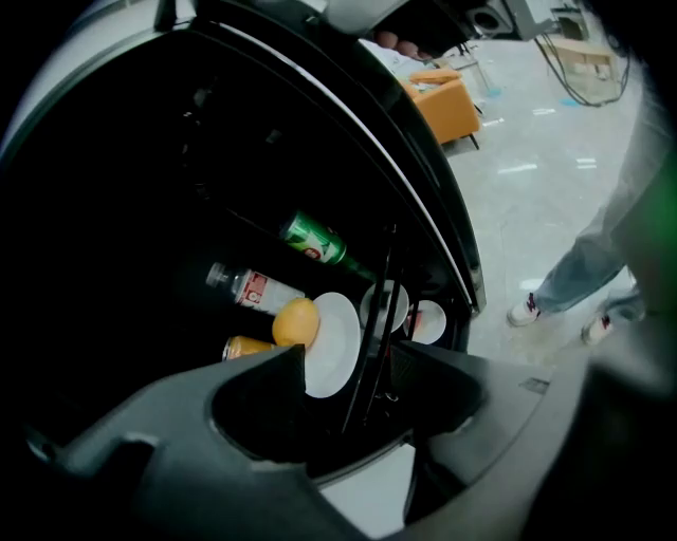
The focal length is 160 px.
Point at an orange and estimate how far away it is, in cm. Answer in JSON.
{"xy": [295, 322], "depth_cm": 21.0}
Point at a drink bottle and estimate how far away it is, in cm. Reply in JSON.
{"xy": [254, 288], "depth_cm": 23.6}
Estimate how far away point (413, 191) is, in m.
0.17
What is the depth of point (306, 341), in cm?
21.1
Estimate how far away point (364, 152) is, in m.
0.14
